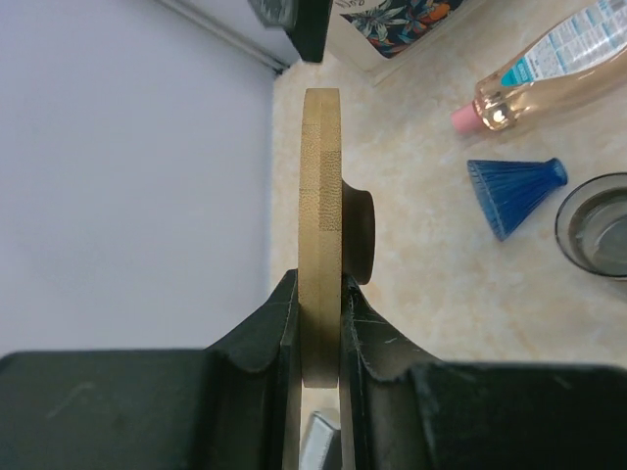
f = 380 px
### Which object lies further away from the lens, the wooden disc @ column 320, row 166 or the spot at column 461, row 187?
I think the spot at column 461, row 187.

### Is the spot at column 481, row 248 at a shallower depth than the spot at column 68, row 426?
no

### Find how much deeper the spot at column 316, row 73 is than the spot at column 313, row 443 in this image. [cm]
About 25.7 cm further away.

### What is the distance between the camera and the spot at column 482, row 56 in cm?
About 50.3 cm.

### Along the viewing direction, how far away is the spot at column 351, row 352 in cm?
7.6 cm.

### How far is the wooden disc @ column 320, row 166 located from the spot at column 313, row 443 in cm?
52.0 cm or so.

